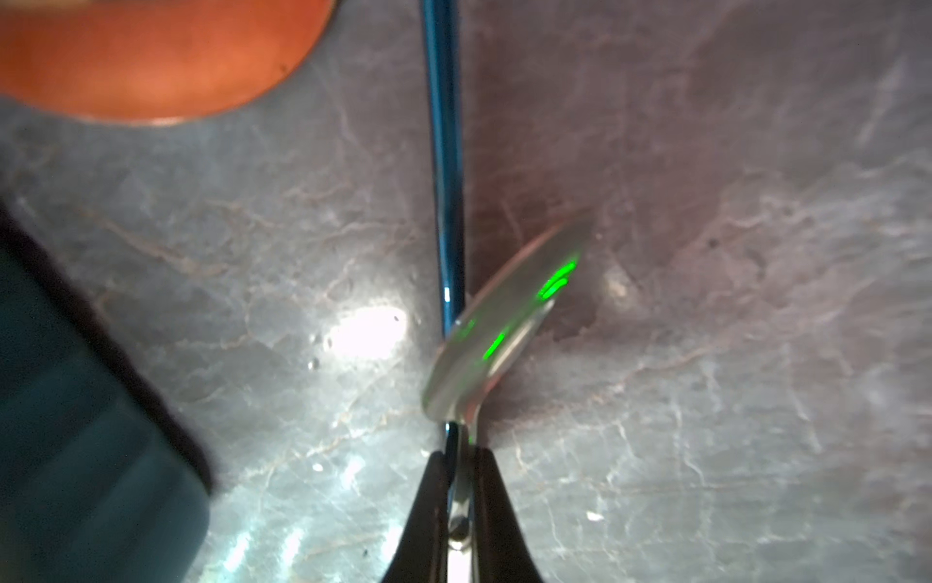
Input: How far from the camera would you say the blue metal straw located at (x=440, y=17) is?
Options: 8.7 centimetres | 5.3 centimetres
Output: 5.3 centimetres
